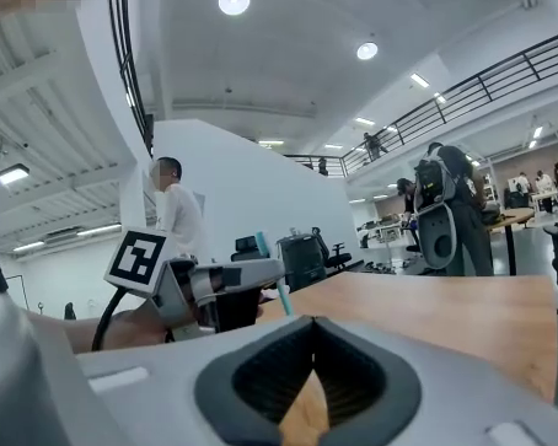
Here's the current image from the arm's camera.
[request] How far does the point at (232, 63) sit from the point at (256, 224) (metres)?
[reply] 4.85
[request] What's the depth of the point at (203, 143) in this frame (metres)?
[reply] 3.28
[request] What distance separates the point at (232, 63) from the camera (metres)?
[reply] 4.45
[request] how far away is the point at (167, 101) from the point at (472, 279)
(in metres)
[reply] 6.75
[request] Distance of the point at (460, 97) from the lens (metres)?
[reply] 2.70
